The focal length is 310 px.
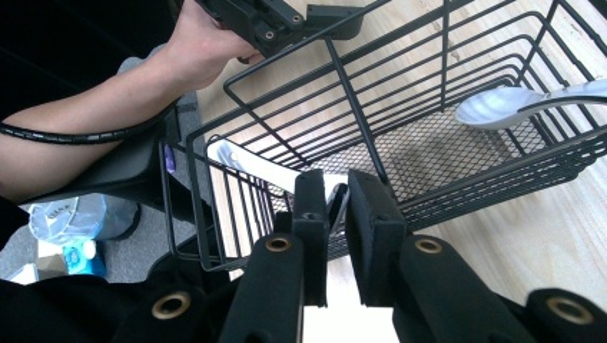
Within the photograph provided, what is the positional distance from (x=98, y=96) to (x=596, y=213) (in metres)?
0.413

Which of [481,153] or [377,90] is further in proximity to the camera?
[377,90]

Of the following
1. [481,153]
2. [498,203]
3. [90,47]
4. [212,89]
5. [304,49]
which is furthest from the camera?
[90,47]

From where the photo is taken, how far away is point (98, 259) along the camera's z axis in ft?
3.920

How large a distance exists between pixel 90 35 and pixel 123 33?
0.370 ft

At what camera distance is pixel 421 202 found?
4.41 inches

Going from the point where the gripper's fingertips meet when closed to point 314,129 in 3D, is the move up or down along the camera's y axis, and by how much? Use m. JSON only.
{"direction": "up", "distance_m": 0.047}

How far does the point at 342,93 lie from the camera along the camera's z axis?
299 mm

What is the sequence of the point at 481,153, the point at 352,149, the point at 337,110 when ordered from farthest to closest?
the point at 337,110
the point at 352,149
the point at 481,153

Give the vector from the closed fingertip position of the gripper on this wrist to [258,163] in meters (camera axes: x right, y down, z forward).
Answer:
(-0.038, -0.014, 0.090)

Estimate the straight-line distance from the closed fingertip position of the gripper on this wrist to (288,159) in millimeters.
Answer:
181

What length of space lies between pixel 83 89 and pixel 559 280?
1.358m

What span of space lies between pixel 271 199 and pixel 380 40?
0.165 meters

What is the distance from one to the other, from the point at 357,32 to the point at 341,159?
106 millimetres

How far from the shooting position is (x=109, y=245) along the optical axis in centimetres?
127.2

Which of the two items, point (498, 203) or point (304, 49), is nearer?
point (498, 203)

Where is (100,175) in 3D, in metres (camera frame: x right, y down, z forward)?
(-0.219, 0.003, 0.336)

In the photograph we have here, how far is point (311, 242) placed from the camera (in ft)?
0.250

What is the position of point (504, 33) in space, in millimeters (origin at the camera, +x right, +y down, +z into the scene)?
(170, -117, 258)

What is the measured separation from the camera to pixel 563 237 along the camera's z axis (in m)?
0.205

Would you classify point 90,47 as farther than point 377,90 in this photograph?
Yes

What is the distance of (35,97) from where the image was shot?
1.005m

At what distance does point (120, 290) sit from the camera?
369 millimetres

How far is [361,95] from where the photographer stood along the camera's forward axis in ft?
0.958

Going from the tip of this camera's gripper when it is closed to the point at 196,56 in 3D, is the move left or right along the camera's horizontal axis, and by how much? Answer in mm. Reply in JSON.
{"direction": "left", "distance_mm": 97}

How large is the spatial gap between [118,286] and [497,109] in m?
0.435

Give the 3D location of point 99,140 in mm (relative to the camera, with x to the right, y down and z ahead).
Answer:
(-204, -32, 310)
